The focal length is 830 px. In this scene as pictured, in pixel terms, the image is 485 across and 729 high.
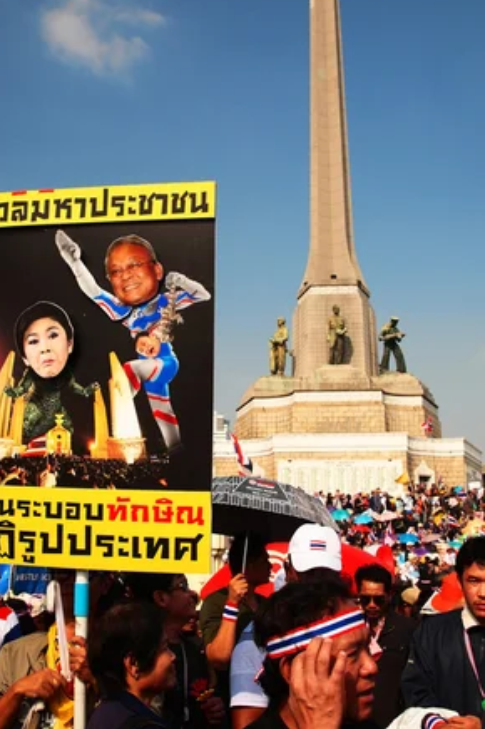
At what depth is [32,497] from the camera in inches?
120

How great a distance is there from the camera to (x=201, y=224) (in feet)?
10.0

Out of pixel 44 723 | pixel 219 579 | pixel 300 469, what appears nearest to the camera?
pixel 44 723

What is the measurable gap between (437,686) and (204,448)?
1.43 meters

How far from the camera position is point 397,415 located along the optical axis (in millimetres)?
37266

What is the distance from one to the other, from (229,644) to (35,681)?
1.08 metres

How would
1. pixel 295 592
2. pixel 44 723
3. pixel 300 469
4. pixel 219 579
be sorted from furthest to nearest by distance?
pixel 300 469, pixel 219 579, pixel 44 723, pixel 295 592

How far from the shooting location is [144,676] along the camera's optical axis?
89.4 inches

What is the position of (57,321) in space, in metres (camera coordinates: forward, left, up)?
(3.13, 0.70, 0.16)

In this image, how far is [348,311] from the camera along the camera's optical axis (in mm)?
37629

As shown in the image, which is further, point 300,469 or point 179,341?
point 300,469

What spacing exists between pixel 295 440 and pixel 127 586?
105 ft

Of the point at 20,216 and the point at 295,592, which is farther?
the point at 20,216

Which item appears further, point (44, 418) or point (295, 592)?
point (44, 418)

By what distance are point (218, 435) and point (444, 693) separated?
38268mm

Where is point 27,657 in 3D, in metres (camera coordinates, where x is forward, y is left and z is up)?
(2.98, 0.76, -1.04)

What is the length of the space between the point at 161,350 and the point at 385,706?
2005 millimetres

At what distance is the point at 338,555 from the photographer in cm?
361

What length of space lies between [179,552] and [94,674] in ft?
2.26

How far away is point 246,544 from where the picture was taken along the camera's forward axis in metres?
4.45

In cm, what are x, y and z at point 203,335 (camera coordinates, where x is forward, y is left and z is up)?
(301, 14, 11)

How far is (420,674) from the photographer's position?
3.48m

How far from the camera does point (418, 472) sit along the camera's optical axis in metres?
34.8
